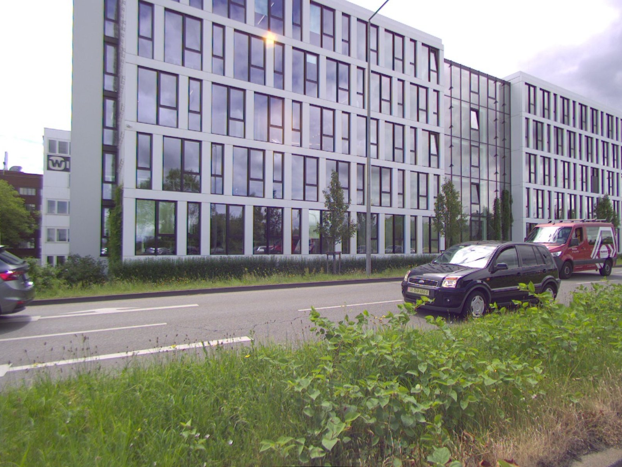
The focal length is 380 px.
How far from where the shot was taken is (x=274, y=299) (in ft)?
30.2

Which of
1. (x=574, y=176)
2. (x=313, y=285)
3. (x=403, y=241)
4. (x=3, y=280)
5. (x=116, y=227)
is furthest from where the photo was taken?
(x=574, y=176)

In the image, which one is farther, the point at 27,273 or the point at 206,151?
the point at 206,151

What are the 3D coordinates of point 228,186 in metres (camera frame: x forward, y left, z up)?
(23.48, 5.00, 2.75)

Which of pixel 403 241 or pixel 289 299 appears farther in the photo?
pixel 403 241

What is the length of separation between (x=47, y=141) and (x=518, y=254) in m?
57.0

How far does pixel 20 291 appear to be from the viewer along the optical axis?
6.61 m

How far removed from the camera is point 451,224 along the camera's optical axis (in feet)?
86.2

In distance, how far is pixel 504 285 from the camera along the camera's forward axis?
778cm

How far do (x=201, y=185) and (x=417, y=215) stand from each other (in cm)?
1767

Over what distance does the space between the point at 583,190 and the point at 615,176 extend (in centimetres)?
882

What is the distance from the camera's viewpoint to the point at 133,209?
21017 mm

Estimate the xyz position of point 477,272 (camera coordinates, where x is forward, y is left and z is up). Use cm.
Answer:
(759, -333, -75)

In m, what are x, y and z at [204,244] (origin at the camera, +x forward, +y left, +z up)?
(22.70, 6.29, -0.64)

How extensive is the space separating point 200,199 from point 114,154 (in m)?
7.08

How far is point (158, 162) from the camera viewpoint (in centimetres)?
2151

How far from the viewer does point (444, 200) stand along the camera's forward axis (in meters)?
26.1

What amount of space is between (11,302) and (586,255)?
773 inches

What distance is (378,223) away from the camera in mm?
29397

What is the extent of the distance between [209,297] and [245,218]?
1486cm

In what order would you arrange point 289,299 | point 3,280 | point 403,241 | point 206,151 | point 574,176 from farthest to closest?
point 574,176 > point 403,241 > point 206,151 > point 289,299 > point 3,280

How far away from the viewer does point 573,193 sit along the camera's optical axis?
4438 cm

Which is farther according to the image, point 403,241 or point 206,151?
point 403,241
